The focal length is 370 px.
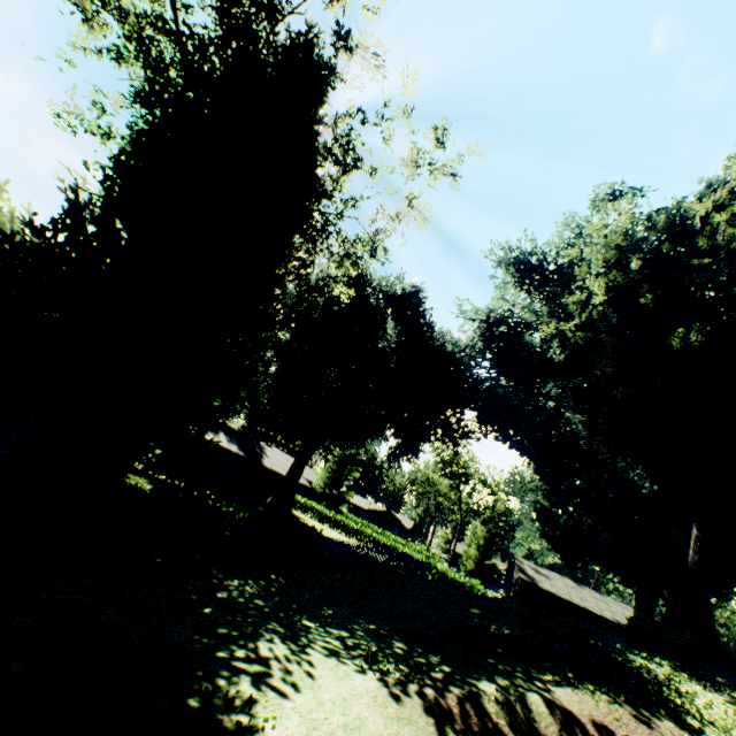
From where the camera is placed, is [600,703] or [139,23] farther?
[139,23]

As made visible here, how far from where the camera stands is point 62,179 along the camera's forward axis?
14.8 metres

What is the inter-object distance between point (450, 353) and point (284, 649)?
28.5 meters

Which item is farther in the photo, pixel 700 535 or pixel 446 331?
pixel 446 331

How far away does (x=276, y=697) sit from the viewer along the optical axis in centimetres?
592

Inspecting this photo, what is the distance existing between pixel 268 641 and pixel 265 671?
5.13ft

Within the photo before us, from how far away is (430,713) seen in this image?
278 inches

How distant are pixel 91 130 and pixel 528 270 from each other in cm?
2863

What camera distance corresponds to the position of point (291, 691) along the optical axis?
245 inches

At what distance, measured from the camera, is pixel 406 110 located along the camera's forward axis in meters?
11.1

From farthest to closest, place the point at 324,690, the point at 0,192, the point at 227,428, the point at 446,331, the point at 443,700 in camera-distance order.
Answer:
the point at 227,428, the point at 446,331, the point at 0,192, the point at 443,700, the point at 324,690

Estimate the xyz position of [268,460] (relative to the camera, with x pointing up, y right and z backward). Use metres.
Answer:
(-10.79, -11.59, -42.88)

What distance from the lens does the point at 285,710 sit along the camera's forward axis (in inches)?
223

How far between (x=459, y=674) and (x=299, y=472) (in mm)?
29722

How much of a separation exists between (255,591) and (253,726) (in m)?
7.85

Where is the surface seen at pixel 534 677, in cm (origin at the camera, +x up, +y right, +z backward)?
(-853, 457, -1012)

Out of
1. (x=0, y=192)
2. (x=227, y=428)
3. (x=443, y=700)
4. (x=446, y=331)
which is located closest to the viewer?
(x=443, y=700)

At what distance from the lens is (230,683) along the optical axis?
233 inches

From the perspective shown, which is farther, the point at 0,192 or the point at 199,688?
the point at 0,192

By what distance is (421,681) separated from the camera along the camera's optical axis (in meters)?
8.25

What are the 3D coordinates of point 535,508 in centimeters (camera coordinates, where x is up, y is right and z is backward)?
(-1404, 1668, -3669)

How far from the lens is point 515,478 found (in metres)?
45.5

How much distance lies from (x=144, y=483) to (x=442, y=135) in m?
22.5
